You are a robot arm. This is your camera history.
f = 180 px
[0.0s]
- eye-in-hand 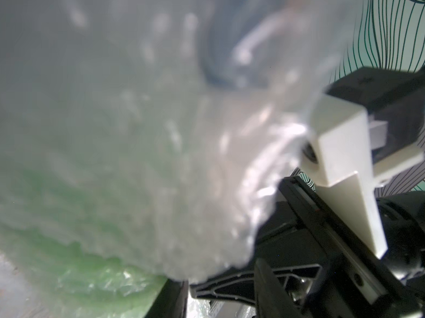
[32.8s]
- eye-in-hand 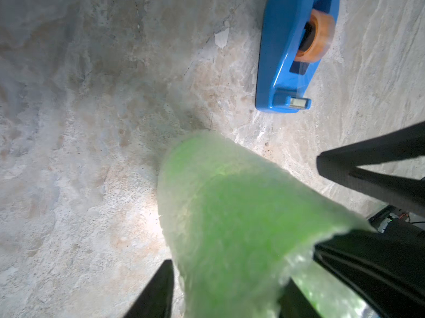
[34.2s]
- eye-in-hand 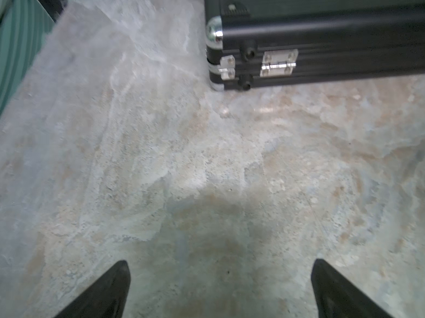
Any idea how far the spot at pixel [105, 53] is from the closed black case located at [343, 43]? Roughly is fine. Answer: 279 mm
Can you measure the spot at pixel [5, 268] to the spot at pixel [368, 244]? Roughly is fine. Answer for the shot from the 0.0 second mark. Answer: 191 mm
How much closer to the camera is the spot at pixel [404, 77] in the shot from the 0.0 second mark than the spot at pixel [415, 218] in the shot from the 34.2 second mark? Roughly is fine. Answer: 63 mm
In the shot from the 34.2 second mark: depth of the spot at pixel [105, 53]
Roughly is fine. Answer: 254 mm
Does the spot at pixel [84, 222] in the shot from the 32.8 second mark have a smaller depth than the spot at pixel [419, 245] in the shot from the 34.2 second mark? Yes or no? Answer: no
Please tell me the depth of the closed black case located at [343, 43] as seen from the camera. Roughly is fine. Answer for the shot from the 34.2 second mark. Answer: 150 mm
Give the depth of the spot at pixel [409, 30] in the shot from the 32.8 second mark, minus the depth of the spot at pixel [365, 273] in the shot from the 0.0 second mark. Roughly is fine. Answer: 189 mm
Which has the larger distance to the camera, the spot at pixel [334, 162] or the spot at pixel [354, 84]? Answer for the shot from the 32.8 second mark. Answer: the spot at pixel [354, 84]
